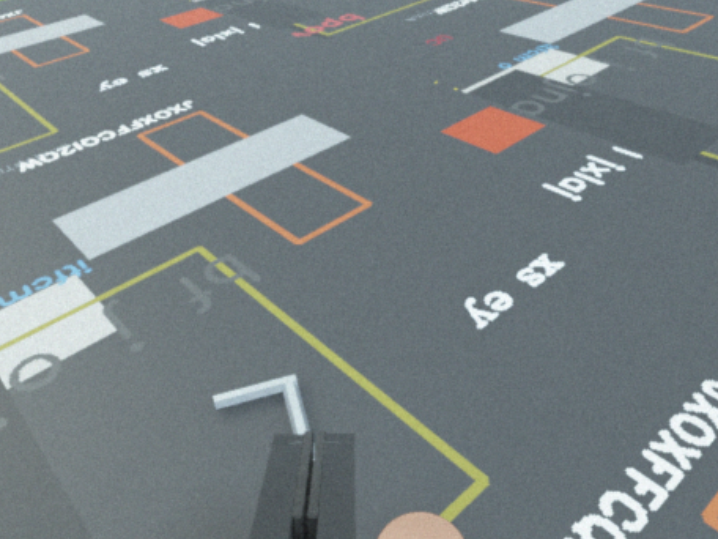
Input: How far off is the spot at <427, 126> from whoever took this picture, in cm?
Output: roughly 31.0 cm
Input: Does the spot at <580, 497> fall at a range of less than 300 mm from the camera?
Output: yes
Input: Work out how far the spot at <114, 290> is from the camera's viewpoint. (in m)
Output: roughly 0.227 m
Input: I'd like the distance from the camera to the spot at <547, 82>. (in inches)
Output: roughly 13.4 in
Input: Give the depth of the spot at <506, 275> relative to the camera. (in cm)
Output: roughly 21.6 cm
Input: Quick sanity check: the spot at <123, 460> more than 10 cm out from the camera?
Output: yes
